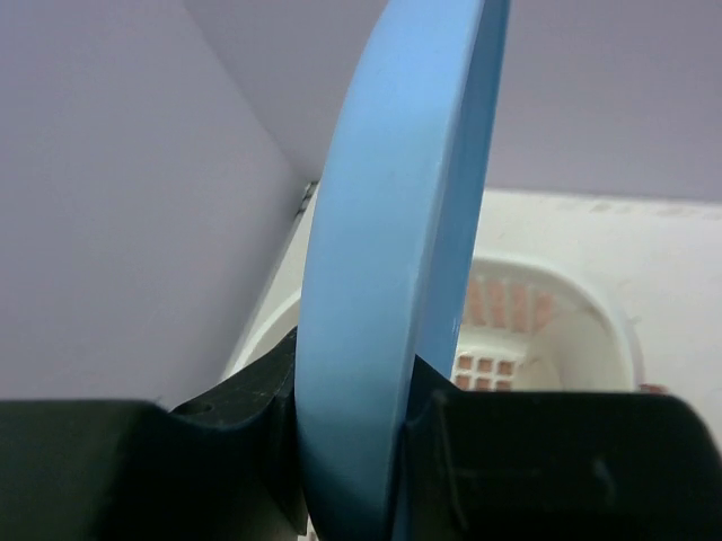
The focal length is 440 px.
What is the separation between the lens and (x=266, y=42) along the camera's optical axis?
1.660 feet

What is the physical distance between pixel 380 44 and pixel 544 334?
18.59 inches

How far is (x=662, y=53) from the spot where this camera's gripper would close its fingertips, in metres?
0.406

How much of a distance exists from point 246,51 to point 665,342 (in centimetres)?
57.7

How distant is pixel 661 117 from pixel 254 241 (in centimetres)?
55.2

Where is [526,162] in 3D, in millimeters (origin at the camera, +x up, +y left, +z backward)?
(138, -197, -532)

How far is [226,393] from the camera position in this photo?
3.24 inches

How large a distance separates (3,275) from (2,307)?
0.098ft

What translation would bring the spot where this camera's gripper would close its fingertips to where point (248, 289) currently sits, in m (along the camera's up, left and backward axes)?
(-0.004, 0.178, -0.556)

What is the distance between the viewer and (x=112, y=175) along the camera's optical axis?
482 millimetres

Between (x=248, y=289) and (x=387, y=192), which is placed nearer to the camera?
(x=387, y=192)

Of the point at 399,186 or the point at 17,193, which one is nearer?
the point at 399,186

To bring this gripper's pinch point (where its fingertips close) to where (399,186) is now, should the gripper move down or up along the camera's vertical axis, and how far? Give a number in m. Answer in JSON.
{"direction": "up", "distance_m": 0.032}

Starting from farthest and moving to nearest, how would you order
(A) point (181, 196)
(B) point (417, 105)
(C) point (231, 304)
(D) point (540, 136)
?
(C) point (231, 304) → (A) point (181, 196) → (D) point (540, 136) → (B) point (417, 105)

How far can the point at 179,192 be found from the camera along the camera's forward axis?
1.856ft

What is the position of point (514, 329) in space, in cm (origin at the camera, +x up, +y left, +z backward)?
(-6.2, -17.6, -51.3)

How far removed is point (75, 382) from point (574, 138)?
608mm

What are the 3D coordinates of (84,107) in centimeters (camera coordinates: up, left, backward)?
(17.3, 28.6, -44.6)

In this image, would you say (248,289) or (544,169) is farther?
(248,289)

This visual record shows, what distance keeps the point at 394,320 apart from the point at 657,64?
0.443m

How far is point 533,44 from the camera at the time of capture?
407 millimetres

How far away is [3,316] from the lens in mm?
409

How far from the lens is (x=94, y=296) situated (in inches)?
19.02

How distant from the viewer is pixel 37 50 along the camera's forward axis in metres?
0.402

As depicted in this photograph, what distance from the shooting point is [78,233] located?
0.459 m

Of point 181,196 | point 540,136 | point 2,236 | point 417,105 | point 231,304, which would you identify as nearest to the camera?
point 417,105

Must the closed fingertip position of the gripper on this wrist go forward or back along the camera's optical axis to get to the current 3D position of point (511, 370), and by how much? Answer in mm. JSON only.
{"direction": "forward", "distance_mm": 345}
